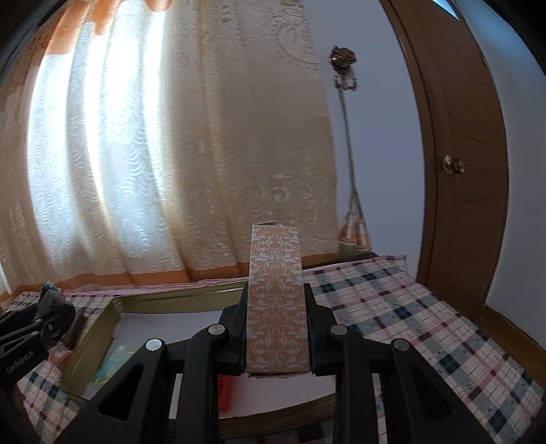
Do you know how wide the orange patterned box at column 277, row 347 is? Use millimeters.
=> 25 mm or so.
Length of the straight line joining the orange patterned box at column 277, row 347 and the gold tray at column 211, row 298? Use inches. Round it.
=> ~9 in
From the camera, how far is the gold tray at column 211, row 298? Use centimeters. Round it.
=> Roughly 29 cm from the viewpoint.
